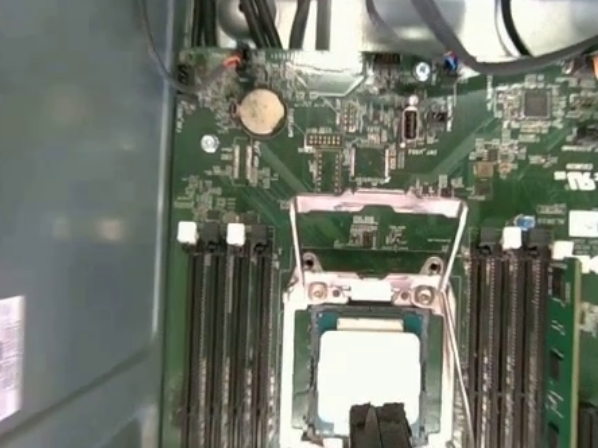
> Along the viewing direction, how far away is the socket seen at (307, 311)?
238 mm
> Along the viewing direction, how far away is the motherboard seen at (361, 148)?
237 mm
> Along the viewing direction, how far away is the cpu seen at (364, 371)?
228 mm
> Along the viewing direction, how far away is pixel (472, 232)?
232 mm
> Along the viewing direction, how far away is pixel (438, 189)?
234 mm
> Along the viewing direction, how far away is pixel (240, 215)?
242 mm
